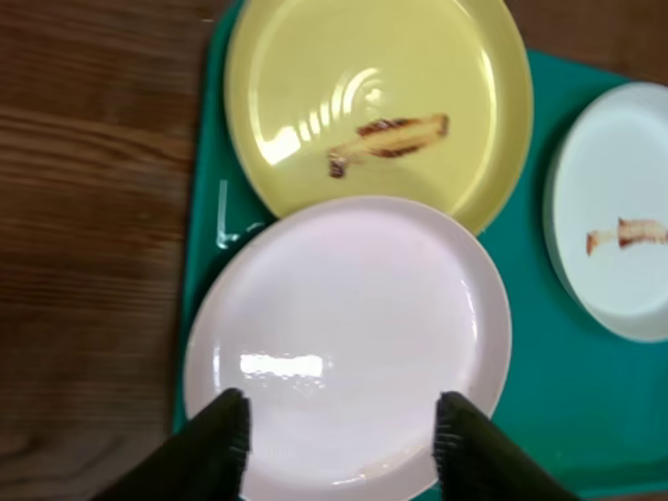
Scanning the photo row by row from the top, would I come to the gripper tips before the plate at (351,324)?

no

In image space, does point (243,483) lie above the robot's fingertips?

no

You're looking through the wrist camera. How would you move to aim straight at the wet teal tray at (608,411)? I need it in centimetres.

right by 20.2 centimetres; down by 18.7 centimetres

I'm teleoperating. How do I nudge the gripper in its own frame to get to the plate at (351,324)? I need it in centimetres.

right by 0.5 centimetres; down by 8.1 centimetres; forward by 14.6 centimetres

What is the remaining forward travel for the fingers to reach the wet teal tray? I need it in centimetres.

18.2 centimetres

